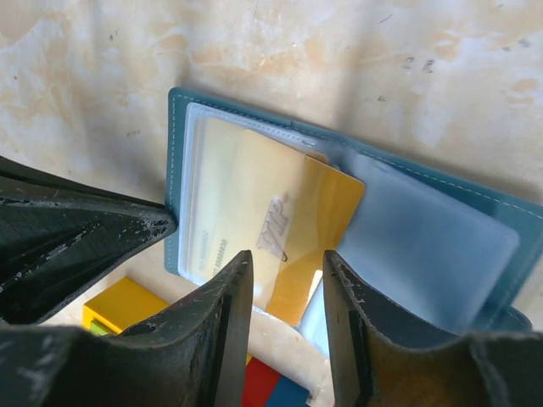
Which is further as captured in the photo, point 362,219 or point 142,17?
point 142,17

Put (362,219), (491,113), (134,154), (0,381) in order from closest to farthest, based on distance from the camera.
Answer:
1. (0,381)
2. (491,113)
3. (362,219)
4. (134,154)

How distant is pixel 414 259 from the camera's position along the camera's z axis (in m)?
0.136

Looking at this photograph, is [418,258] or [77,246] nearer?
[418,258]

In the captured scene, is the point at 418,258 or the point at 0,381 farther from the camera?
the point at 418,258

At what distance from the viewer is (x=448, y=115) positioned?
125 millimetres

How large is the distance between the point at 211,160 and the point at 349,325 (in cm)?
10.5

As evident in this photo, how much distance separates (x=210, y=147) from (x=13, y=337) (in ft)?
0.434

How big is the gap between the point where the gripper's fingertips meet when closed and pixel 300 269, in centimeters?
1.7

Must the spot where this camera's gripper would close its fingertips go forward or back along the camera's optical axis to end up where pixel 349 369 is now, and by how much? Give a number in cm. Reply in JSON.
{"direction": "back", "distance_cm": 6.9}

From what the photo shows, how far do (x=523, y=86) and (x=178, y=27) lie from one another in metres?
0.135

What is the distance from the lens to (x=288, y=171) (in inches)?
5.84

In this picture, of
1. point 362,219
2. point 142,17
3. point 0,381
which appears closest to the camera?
point 0,381

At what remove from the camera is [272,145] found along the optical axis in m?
0.148

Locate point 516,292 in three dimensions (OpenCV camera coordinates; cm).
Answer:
(9.3, 3.4, 13.1)

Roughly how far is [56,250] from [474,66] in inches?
7.00

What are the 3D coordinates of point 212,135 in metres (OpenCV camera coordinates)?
(-0.025, -0.029, 0.159)

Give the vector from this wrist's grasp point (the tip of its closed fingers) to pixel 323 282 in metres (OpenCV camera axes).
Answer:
(0.014, 0.010, -0.003)

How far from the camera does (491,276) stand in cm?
12.4

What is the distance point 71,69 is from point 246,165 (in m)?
0.114

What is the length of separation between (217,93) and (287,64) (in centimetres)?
3.6

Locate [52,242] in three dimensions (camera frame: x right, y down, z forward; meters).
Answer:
(-0.093, 0.016, 0.161)

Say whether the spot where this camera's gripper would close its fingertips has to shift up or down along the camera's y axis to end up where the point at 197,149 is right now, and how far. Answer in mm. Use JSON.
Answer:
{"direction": "up", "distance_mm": 45}

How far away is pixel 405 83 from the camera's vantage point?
0.128 m

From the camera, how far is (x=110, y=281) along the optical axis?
250 millimetres

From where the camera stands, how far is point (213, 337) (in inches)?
2.94

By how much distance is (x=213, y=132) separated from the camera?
0.158m
